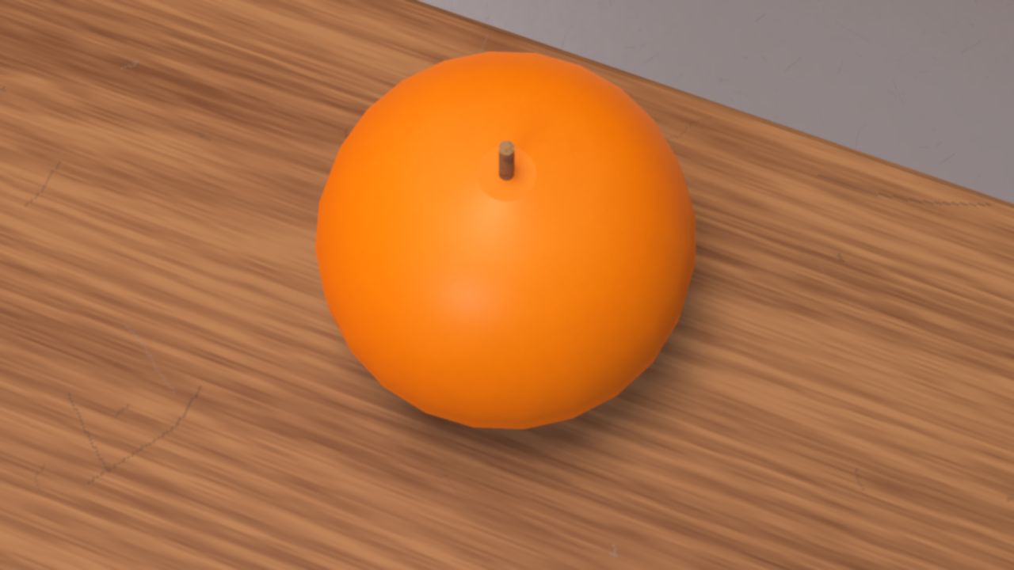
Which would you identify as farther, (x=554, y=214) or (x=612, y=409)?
(x=612, y=409)

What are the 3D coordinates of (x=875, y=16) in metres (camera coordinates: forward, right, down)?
(1.021, 0.232, -0.169)

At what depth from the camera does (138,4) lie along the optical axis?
337 millimetres

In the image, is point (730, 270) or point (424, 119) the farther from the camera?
point (730, 270)

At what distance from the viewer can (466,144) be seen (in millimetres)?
261

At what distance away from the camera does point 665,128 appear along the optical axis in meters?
0.329

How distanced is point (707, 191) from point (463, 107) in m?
0.076

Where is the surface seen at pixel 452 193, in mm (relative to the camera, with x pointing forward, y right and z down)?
(258, -9, -15)

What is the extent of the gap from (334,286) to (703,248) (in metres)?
0.083

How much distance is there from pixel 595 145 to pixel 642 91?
0.071 meters

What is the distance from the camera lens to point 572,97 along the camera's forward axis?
0.268m

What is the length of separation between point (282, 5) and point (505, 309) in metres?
0.111

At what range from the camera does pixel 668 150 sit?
278 mm

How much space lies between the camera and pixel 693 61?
3.314ft

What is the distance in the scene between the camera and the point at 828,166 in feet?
1.070

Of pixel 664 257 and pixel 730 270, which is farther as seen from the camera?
pixel 730 270

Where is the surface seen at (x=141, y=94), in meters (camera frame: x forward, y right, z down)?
(0.331, -0.075, -0.039)

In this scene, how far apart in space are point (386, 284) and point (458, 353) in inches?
0.63

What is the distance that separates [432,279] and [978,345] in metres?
0.118

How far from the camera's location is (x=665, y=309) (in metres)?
0.272

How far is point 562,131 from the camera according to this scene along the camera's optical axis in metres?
0.263
